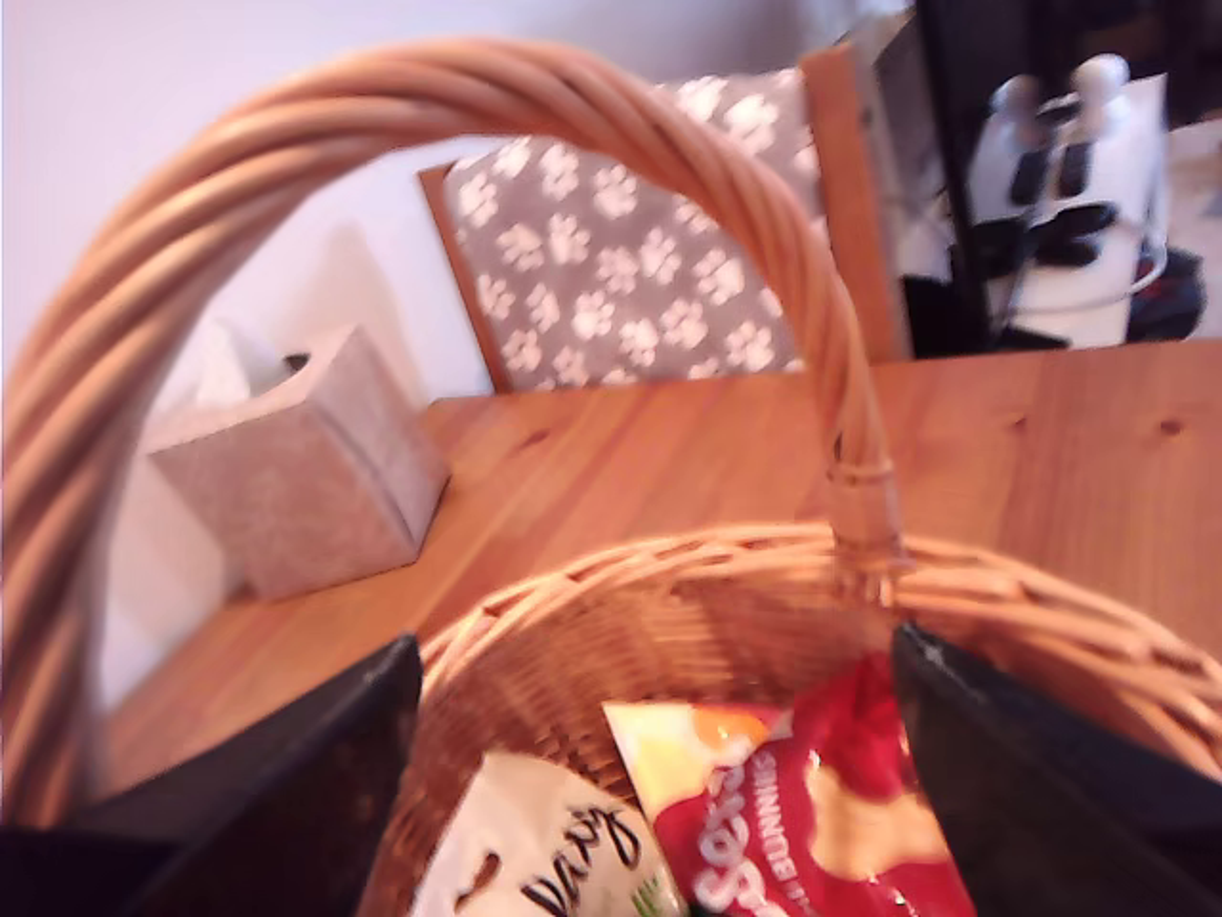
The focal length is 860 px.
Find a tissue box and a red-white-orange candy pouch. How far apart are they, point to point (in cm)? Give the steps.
Tissue box: pixel (298, 482), depth: about 50.0 cm
Red-white-orange candy pouch: pixel (814, 812), depth: about 20.2 cm
Difference across the image: about 24.3 cm
Depth difference = 50.0 - 20.2 = 29.8 cm
Total distance = sqrt(difference across the image^2 + depth difference^2) = sqrt(24.3^2 + 29.8^2) = 38.5 cm
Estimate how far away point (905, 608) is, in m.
0.20
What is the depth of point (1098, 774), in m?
0.09
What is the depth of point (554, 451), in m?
0.58
